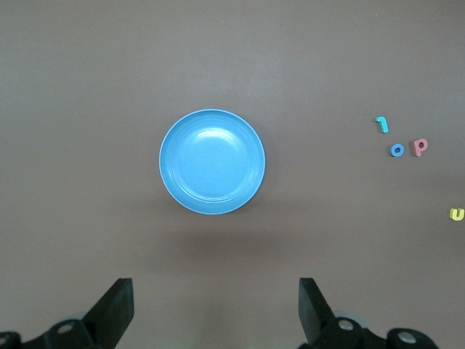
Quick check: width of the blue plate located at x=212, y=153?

0.20 meters

